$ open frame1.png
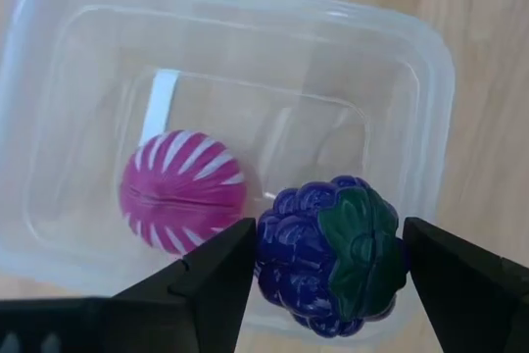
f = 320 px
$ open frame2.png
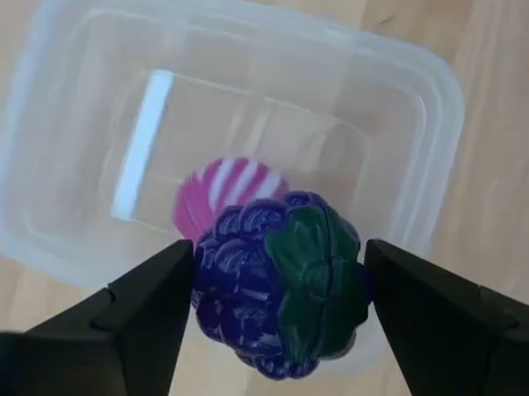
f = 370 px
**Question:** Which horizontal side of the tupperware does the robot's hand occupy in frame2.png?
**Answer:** right

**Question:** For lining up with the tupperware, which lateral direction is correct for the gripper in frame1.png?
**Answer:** right

